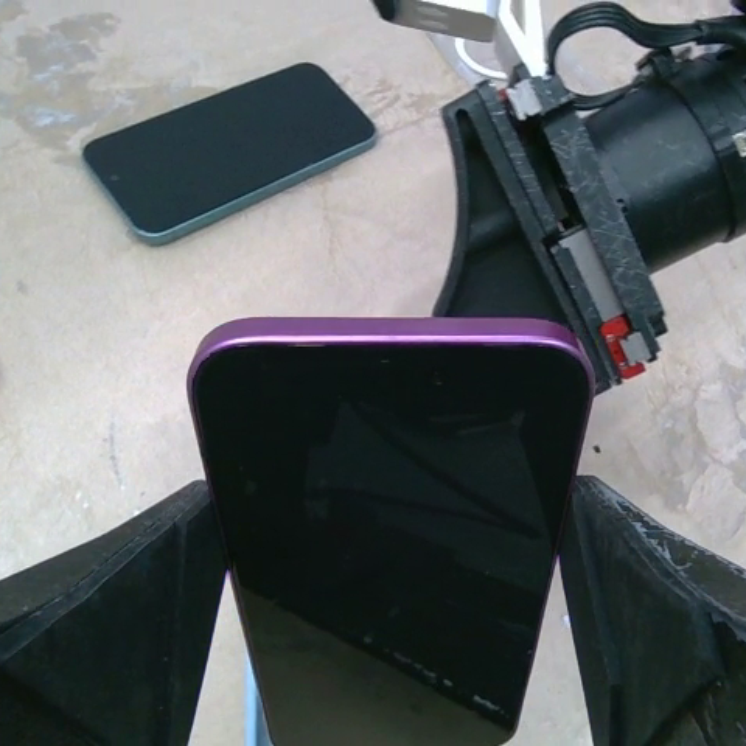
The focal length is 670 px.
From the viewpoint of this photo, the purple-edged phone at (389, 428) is 12.2 cm away.
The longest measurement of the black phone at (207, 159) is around 14.3 cm.
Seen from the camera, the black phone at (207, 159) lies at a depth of 34.6 cm.
